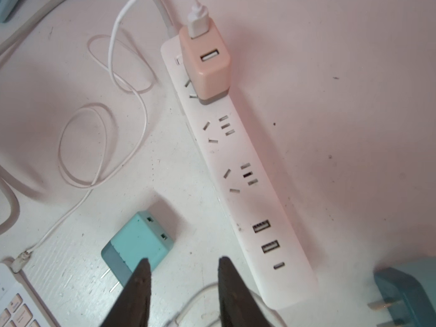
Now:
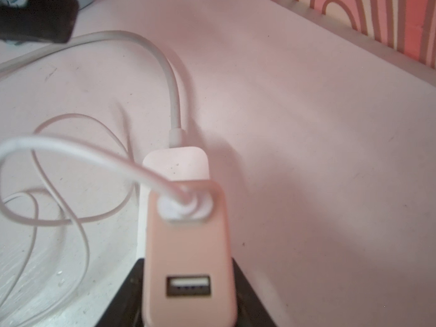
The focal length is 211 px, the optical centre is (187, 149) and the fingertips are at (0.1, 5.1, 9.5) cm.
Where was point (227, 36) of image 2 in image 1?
out of view
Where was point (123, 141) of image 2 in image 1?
[135, 51]
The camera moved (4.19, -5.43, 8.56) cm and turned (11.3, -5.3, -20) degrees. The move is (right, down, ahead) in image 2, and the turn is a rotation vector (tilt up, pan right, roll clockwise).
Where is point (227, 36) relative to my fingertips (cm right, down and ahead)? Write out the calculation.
In image 1: out of view, so can't triangulate
Estimated depth ≈ 19.6 cm
Right of the camera ≈ 3.8 cm
Down from the camera ≈ -9.8 cm
From the fingertips = (right, down, depth) − fingertips = (3.8, -9.8, 19.6) − (0.1, 5.1, 9.5) = (3.7, -14.9, 10.1) cm
Would the fingertips close on that exact spot? no
